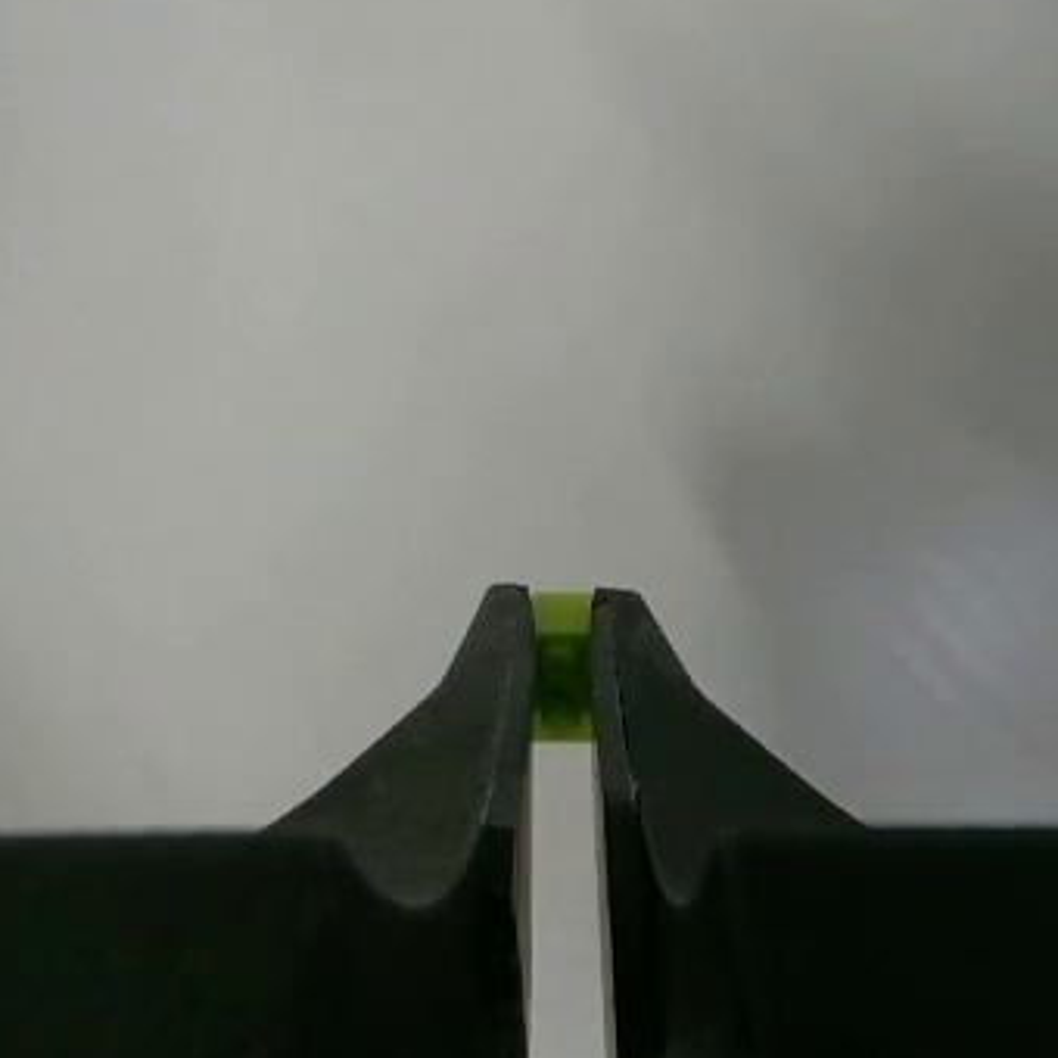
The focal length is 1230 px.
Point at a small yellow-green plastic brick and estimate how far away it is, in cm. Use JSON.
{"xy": [561, 707], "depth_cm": 13.3}
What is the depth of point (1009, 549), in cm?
17.6
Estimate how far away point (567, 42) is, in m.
0.197
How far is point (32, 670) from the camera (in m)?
0.324
